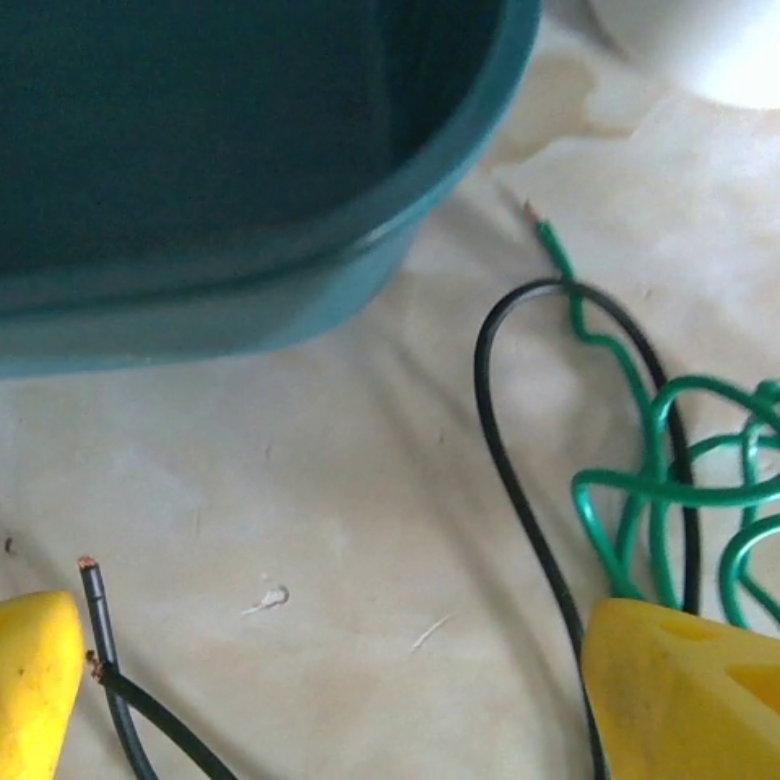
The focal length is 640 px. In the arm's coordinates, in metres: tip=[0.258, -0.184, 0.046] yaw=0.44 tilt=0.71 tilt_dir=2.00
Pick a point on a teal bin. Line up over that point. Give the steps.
Teal bin: at (75, 186)
Going straight down, the gripper lands at: (330, 611)
Error right in the picture ≈ -0.060 m
Error up in the picture ≈ 0.095 m
Picture right, in the arm's axes = (cos(yaw), sin(yaw)) = (cos(0.44), sin(0.44)) = (0.905, 0.426)
Picture up, in the arm's axes = (-sin(yaw), cos(yaw)) = (-0.426, 0.905)
Move = error right * picture right + error up * picture up = -0.060 * (0.905, 0.426) + 0.095 * (-0.426, 0.905) = (-0.095, 0.060) m
Target = tip + move = (0.258, -0.184) + (-0.095, 0.060) = (0.163, -0.124) m
Length of the move = sqrt((-0.095)^2 + 0.060^2) = 0.112 m
Lined up before the move (within 0.02 m)? 0.112 >= 0.02, so no
